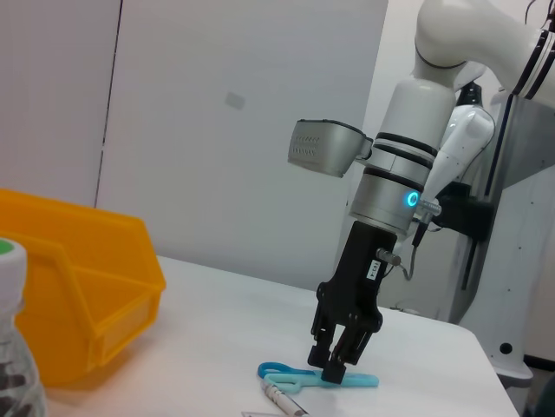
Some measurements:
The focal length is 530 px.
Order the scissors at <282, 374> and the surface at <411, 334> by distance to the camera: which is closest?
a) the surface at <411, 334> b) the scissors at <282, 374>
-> b) the scissors at <282, 374>
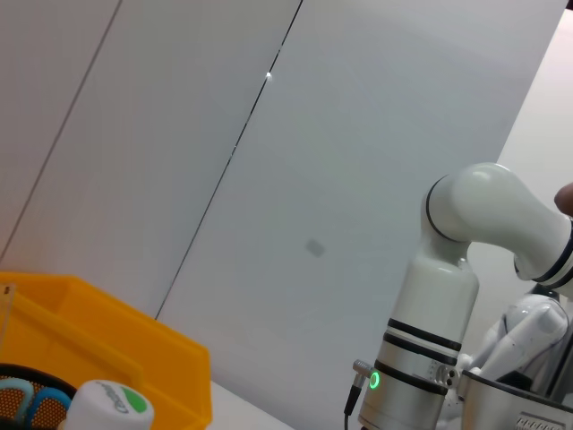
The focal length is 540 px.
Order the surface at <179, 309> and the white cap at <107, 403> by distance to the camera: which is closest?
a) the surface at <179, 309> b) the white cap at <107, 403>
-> b) the white cap at <107, 403>
